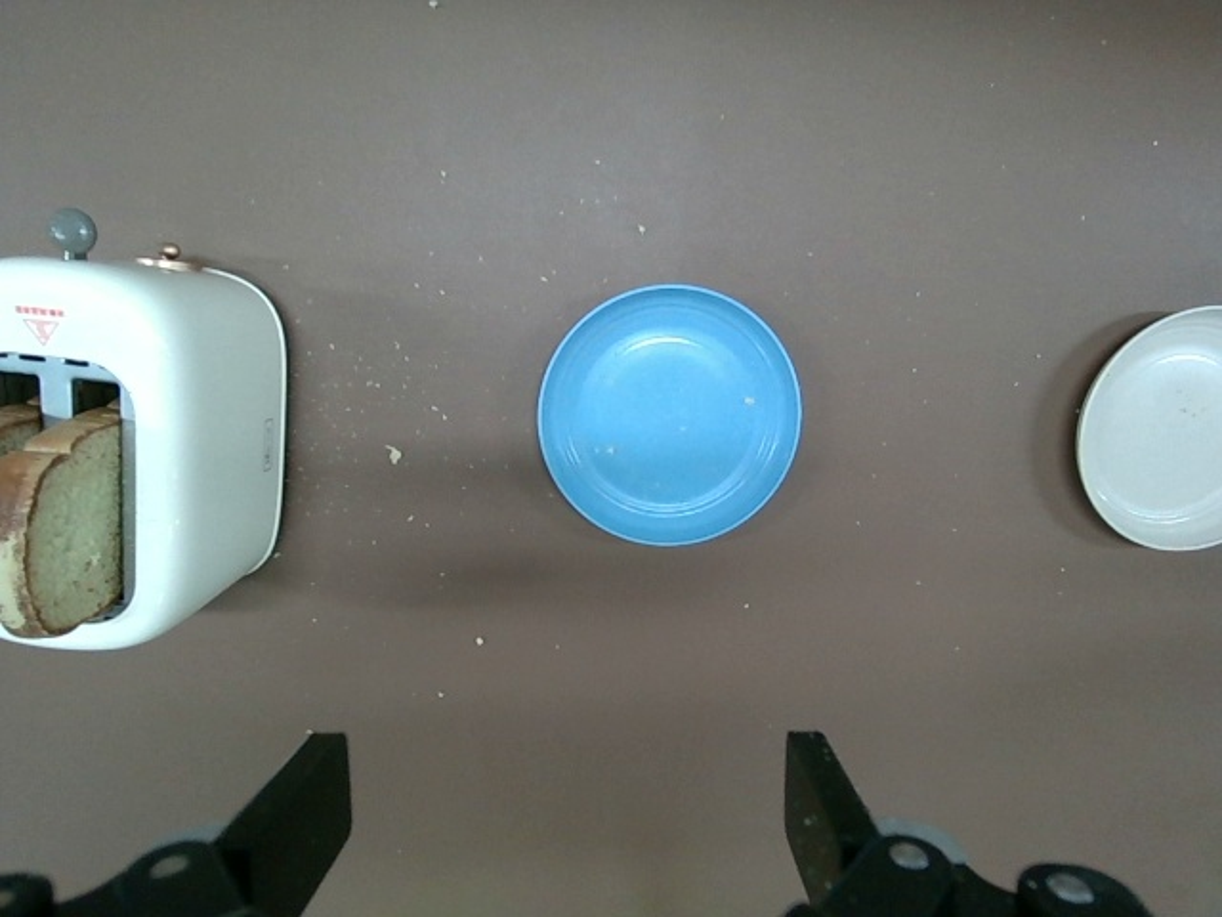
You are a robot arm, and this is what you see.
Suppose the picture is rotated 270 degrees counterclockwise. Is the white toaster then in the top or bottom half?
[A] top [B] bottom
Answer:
[A]
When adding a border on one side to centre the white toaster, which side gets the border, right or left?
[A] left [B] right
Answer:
[A]
